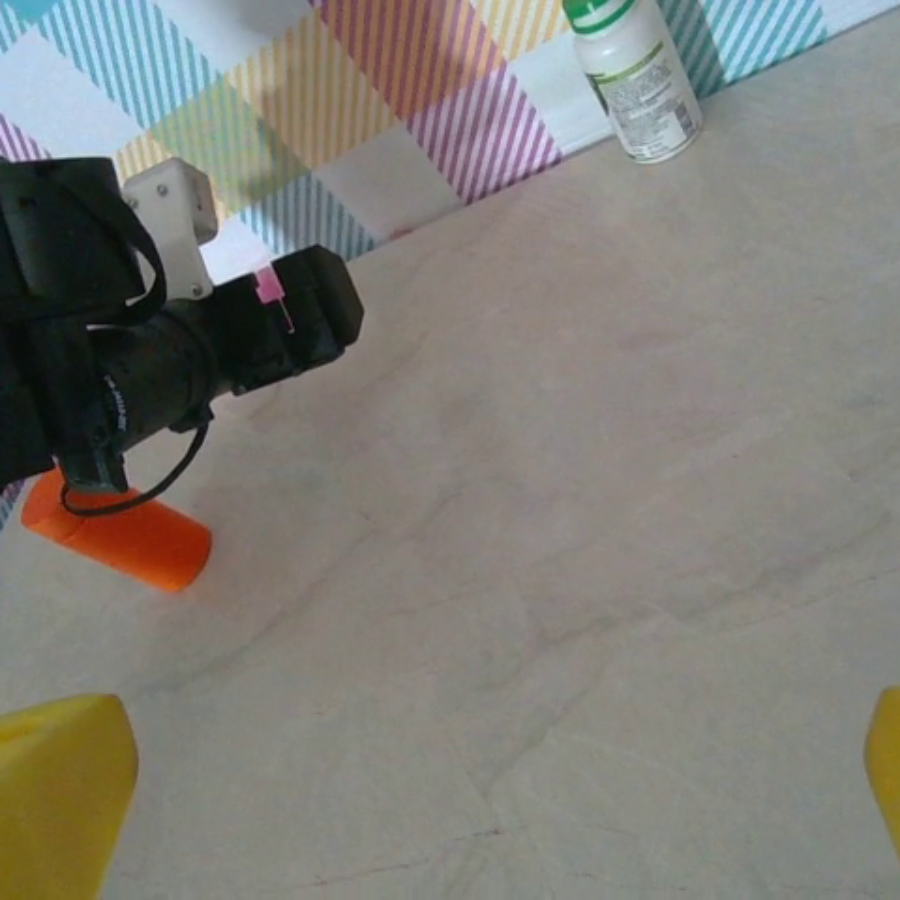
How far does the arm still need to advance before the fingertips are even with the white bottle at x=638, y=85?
Roughly 398 millimetres ahead of the tips.
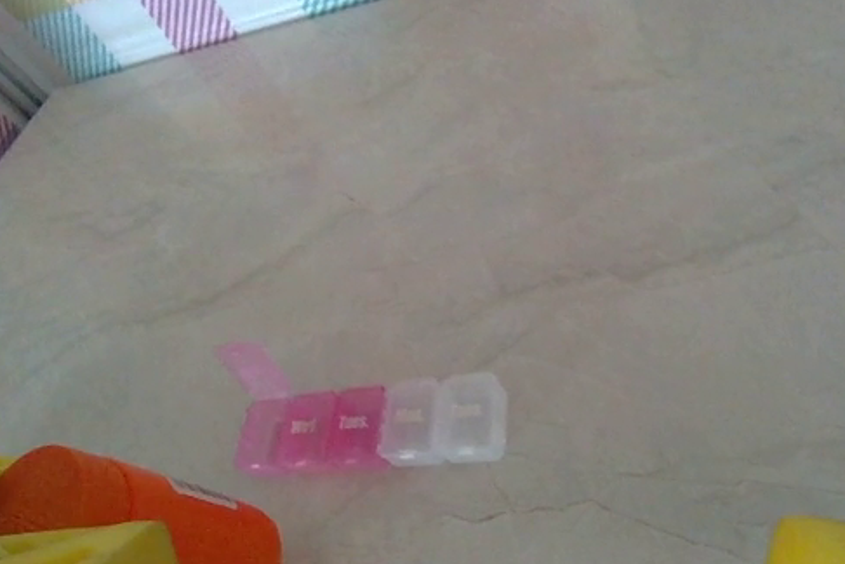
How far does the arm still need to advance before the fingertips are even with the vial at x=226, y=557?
Roughly 130 millimetres ahead of the tips.
